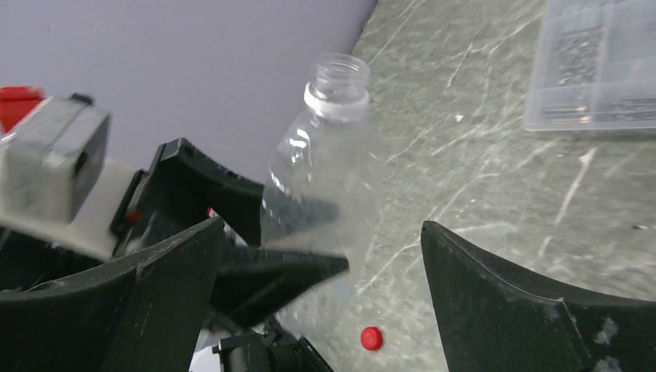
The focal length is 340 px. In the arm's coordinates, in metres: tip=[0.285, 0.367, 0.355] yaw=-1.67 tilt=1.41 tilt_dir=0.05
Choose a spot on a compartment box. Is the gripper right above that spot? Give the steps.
Compartment box: pixel (596, 70)
Going straight down, the gripper lands at: (532, 308)
Gap right in the picture ≈ 0.137 m
Gap up in the picture ≈ 0.241 m
Picture right, in the arm's axes = (cos(yaw), sin(yaw)) = (cos(-1.67), sin(-1.67)) = (-0.099, -0.995)
Picture up, in the arm's axes = (-sin(yaw), cos(yaw)) = (0.995, -0.099)
Move = gap right × picture right + gap up × picture up = 0.137 × (-0.099, -0.995) + 0.241 × (0.995, -0.099) = (0.226, -0.160) m
New position = tip + move = (0.285, 0.367) + (0.226, -0.160) = (0.511, 0.207) m
Length of the move = √(0.226² + (-0.160)²) = 0.277 m
Lined up (within 0.02 m)? 0.277 ≥ 0.02, so no
